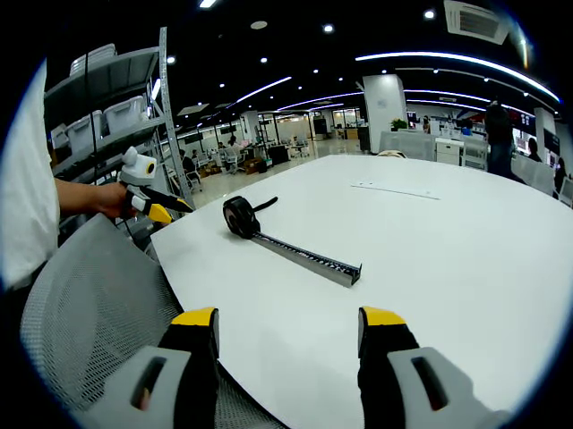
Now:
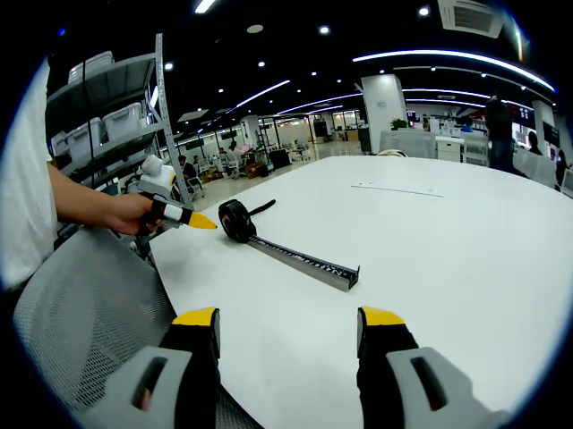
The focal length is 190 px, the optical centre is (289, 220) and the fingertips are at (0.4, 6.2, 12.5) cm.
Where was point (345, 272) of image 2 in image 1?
[348, 269]
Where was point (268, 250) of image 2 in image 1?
[272, 247]
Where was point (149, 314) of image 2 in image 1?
[153, 308]
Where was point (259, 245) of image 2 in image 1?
[263, 241]
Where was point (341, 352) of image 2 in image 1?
[341, 352]
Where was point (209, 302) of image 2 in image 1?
[210, 300]
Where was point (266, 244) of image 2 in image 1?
[270, 240]
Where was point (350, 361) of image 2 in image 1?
[351, 361]
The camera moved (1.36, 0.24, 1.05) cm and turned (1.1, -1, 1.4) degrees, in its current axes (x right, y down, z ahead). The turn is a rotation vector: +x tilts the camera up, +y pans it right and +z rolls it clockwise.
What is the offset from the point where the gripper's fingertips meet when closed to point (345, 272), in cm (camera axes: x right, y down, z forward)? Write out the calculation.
In image 1: (348, 269)
Lens distortion: small
With the camera's turn undone = (348, 269) rotated by (-1.1, 1, -1.4) degrees = (353, 272)
Shift in x = 353 − 345 = 8 px, too small to triangulate
Depth by eye ≈ 23.5 cm
Right of the camera ≈ 7.3 cm
Down from the camera ≈ 6.9 cm
Offset = (right, down, depth) − fingertips = (7.3, 6.9, 23.5) − (0.4, 6.2, 12.5) = (6.9, 0.7, 11.0) cm
Between the fingers? no
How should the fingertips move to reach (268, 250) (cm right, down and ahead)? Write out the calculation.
In image 1: (272, 247)
Lens distortion: small
With the camera's turn undone = (272, 247) rotated by (-1.1, 1, -1.4) degrees = (276, 251)
Shift in x = 276 − 268 = 8 px, too small to triangulate
Depth by eye ≈ 33.6 cm
Right of the camera ≈ -3.9 cm
Down from the camera ≈ 5.4 cm
Offset = (right, down, depth) − fingertips = (-3.9, 5.4, 33.6) − (0.4, 6.2, 12.5) = (-4.3, -0.8, 21.1) cm
Between the fingers? no
